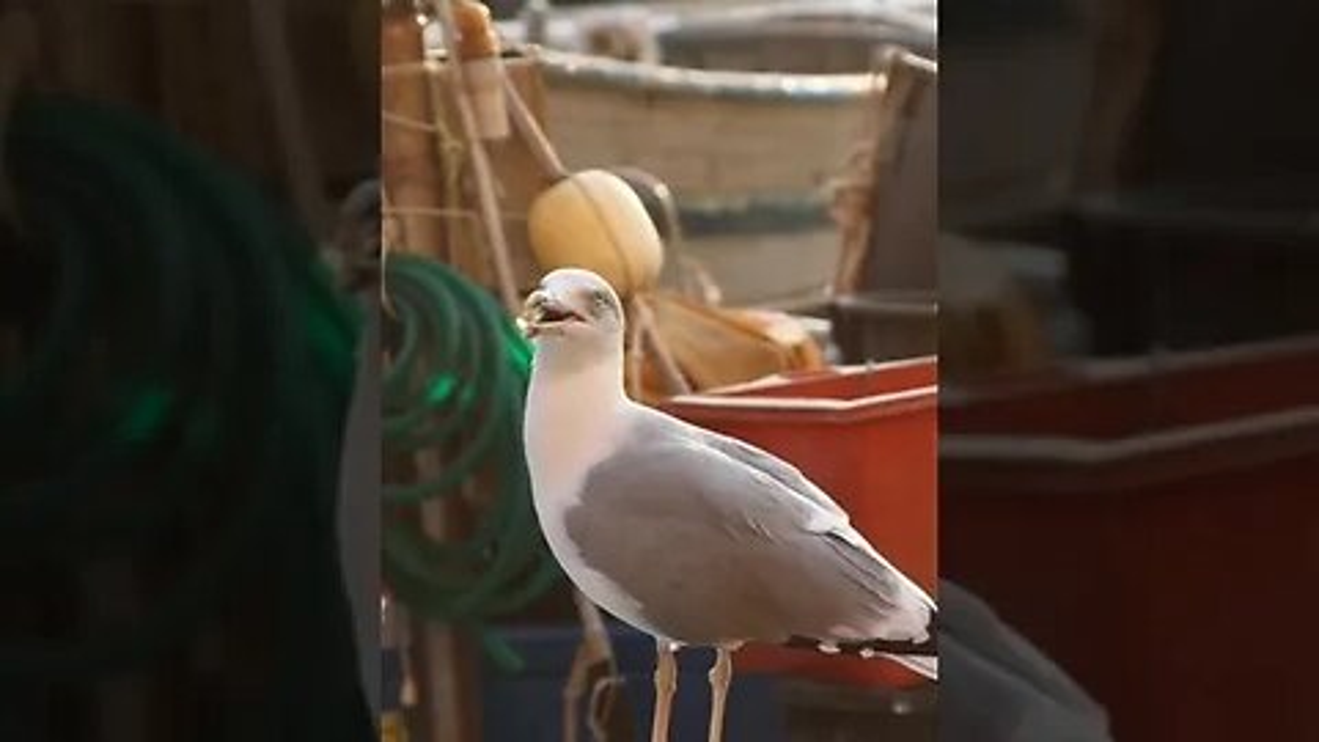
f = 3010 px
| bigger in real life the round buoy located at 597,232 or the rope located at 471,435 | the rope |
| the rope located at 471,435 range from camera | 14.5 feet |
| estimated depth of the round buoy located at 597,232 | 14.3 feet |
